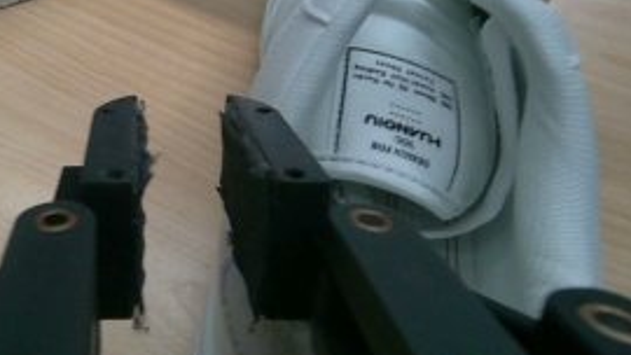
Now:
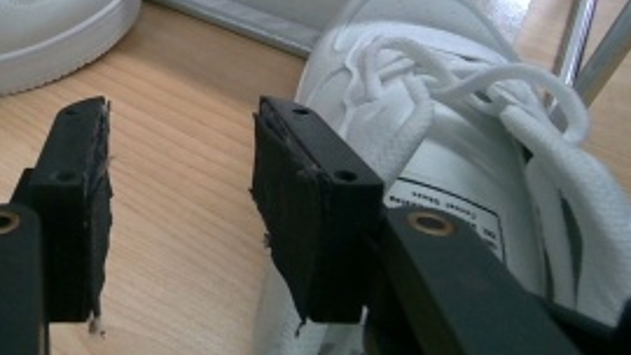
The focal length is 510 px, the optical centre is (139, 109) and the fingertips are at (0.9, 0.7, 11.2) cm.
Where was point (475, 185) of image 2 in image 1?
[434, 57]
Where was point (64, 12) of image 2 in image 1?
out of view
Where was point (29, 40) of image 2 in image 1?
out of view
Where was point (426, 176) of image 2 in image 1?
[386, 46]
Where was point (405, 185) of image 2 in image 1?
[366, 55]
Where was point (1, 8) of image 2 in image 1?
out of view
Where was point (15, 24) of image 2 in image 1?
out of view
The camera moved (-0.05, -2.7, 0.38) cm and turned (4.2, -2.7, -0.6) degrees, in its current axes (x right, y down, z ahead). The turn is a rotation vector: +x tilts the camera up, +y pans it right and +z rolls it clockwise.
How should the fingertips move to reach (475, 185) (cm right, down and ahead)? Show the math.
In image 1: (434, 57)
Lens distortion: small
Corrected for the turn = (434, 57) rotated by (-4.2, 2.7, 0.6) degrees = (466, 97)
Shift in y = 97 - 185 = -88 px
Pixels from centre = 97 - 109 = -12 px
Depth = (focal length × move down - pixels from centre × move ahead) / shift = (510 × (-2.7) - (-12) × 0.38) / (-88) = (-1377 - (-4.56)) / (-88) = -1372.44 / (-88) = 15.6 cm
Right of the camera ≈ 10.4 cm
Down from the camera ≈ 2.4 cm
From the fingertips = (right, down, depth) - fingertips = (10.4, 2.4, 15.6) - (0.9, 0.7, 11.2) = (9.5, 1.7, 4.4) cm
Would closing now pinch that exact spot? no
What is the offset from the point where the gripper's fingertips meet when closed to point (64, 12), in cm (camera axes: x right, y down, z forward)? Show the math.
In image 1: out of view, so can't triangulate
Depth ≈ 28.7 cm
Right of the camera = (x - centre x) × depth / focal length = (64 - 139) × 28.7 / 510 = -4.2 cm
Down from the camera = (y - centre y) × depth / focal length = (12 - 109) × 28.7 / 510 = -5.5 cm
From the fingertips = (right, down, depth) - fingertips = (-4.2, -5.5, 28.7) - (0.9, 0.7, 11.2) = (-5.1, -6.2, 17.5) cm
Would closing now pinch that exact spot? no
